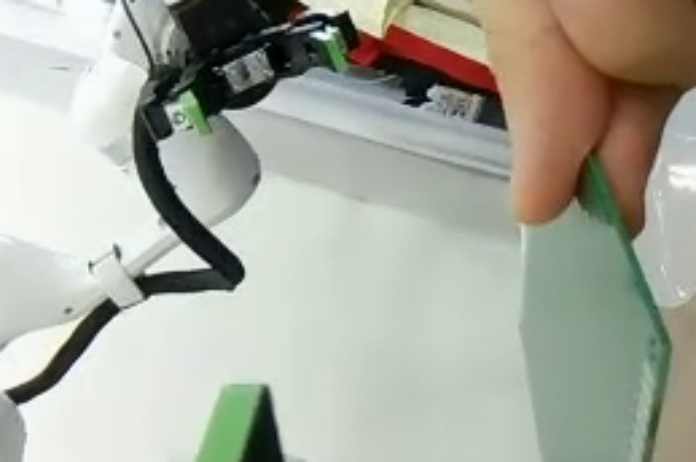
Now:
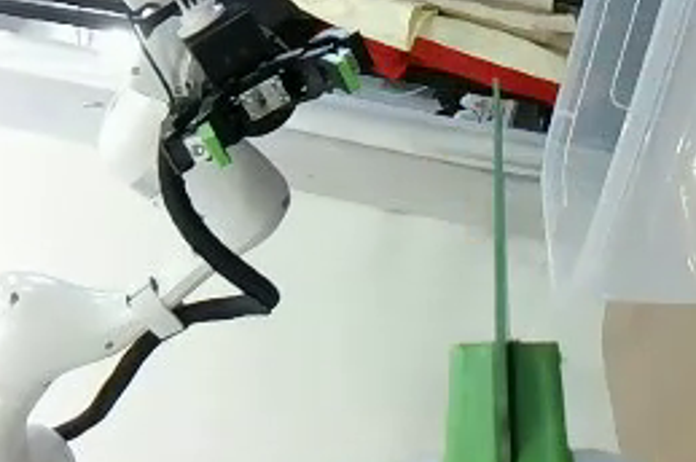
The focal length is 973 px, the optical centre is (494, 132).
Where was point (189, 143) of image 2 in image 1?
[169, 110]
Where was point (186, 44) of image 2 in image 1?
[171, 11]
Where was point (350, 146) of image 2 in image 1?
[315, 129]
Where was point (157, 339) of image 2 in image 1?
[116, 308]
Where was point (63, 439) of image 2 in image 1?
[13, 402]
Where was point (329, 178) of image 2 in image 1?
[292, 160]
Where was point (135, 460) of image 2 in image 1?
[78, 430]
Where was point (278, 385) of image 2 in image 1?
[226, 364]
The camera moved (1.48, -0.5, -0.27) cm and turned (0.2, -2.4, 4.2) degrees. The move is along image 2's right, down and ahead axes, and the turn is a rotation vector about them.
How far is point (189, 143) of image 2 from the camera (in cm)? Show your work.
In image 1: (169, 110)
Lens distortion: too large to triangulate
Depth by eye ≈ 60.5 cm
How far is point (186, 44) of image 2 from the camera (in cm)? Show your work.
In image 1: (171, 11)
Lens distortion: too large to triangulate
Depth by eye ≈ 67.3 cm
